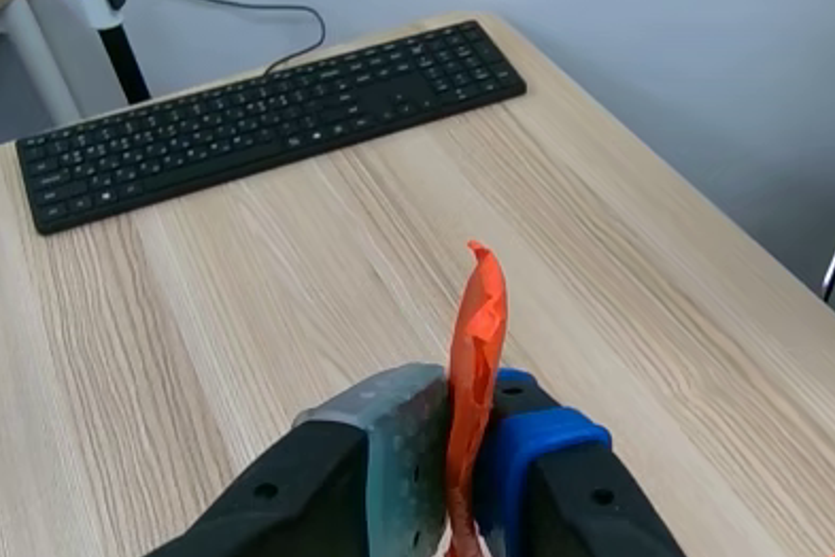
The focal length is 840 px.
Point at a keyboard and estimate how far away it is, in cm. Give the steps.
Position in the image: (260, 120)
Opposite edges: (25, 190), (504, 55)
Span in pixels = sqrt((504 - 25)^2 + (190 - 55)^2) = 498 px
Physical span: about 41.9 cm
Depth = focal length * physical span / span in pixels = 840 * 41.9 / 498 = 70.7 cm
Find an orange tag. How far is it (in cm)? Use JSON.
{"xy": [476, 385], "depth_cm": 11.2}
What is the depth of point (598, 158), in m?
0.69
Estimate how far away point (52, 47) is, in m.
0.99
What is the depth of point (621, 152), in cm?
69.8
